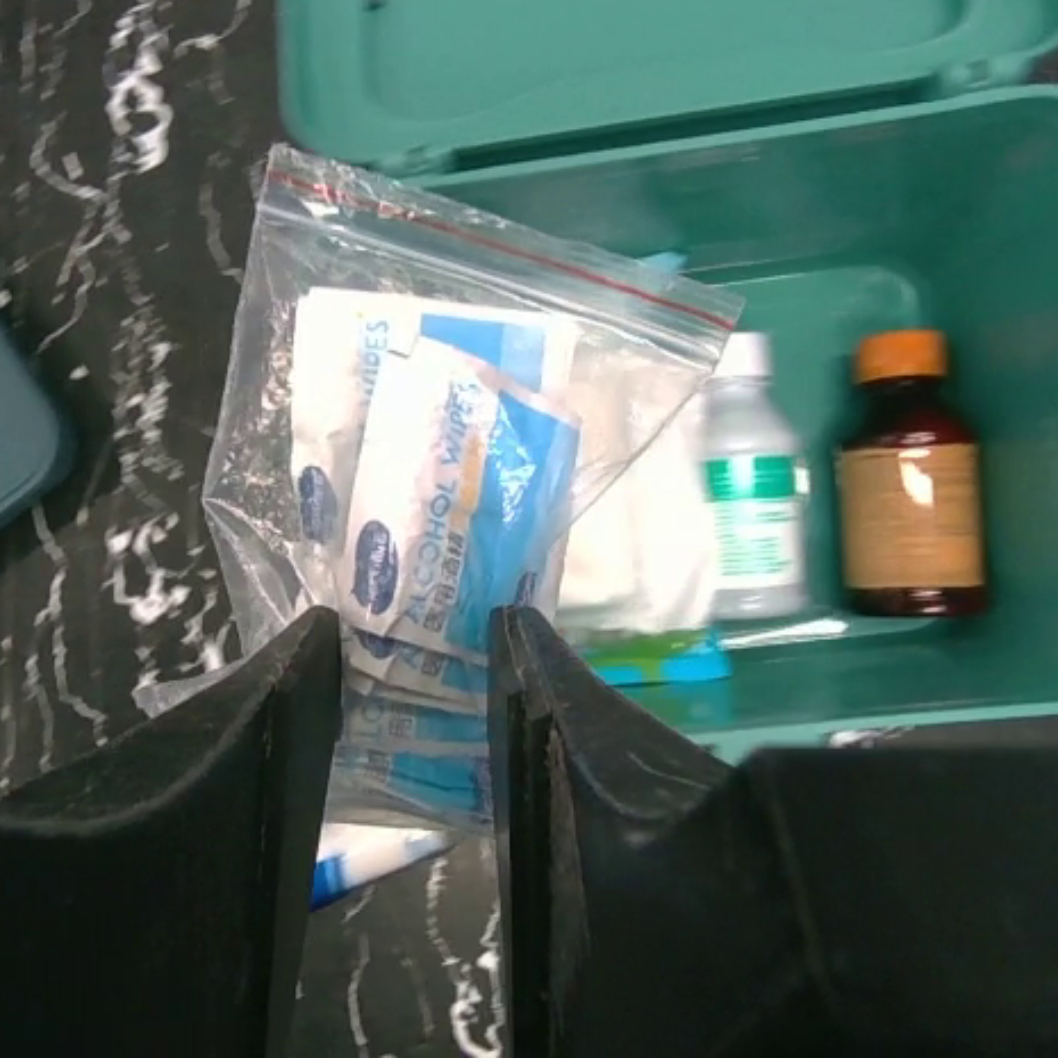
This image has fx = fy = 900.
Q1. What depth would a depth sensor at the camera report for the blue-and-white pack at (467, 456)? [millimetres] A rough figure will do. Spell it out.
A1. one hundred forty-seven millimetres

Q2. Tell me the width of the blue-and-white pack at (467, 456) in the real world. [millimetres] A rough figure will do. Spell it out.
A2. thirty-six millimetres

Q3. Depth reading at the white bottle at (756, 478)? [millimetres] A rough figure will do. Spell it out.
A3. three hundred two millimetres

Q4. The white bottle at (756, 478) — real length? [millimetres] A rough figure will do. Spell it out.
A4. ninety-nine millimetres

